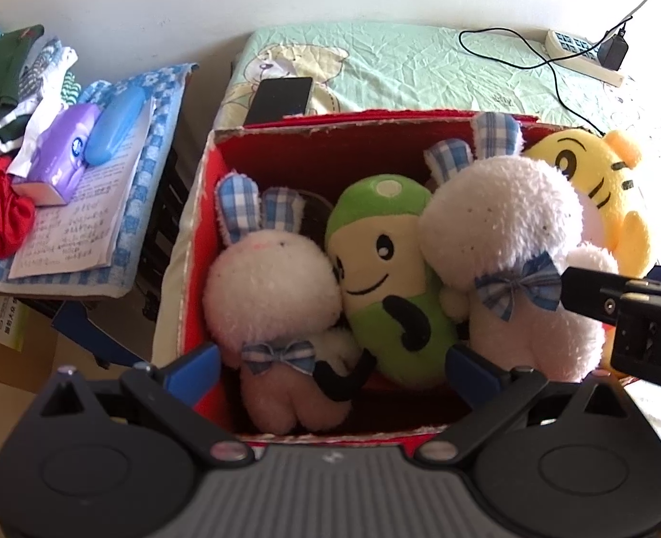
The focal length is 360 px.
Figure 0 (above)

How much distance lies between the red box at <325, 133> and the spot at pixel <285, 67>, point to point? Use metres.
0.311 m
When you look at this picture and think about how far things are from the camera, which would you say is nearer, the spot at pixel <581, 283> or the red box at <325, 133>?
the spot at pixel <581, 283>
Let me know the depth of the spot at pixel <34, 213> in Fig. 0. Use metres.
0.371 m
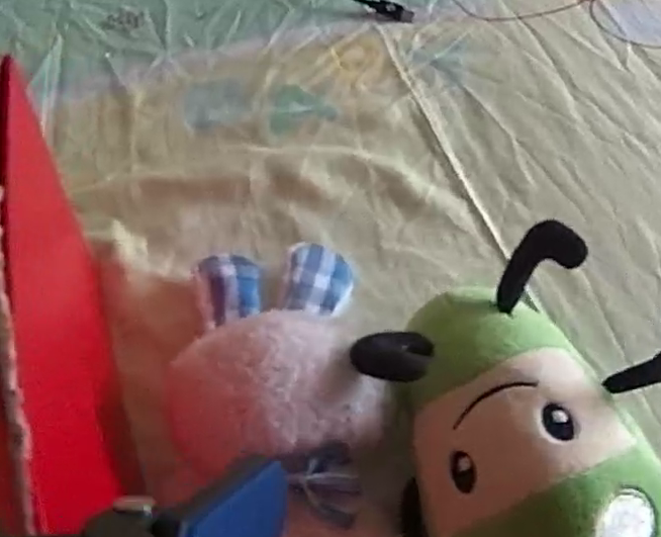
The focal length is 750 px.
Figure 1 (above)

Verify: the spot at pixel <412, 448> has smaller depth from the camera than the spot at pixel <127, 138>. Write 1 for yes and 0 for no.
1
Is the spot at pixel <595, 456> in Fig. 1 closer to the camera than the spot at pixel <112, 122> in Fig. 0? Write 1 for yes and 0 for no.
1
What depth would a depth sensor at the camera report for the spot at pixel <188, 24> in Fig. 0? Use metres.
0.494 m
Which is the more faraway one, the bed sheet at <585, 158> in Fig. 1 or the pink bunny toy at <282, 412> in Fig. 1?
the bed sheet
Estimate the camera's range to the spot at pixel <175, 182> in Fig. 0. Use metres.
0.639 m
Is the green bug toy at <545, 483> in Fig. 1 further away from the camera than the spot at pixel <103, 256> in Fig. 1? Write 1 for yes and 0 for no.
0
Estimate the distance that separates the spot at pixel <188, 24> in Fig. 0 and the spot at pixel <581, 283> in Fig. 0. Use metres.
0.687 m
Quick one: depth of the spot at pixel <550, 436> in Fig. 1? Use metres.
0.209 m
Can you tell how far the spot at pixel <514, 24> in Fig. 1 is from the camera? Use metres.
0.433 m
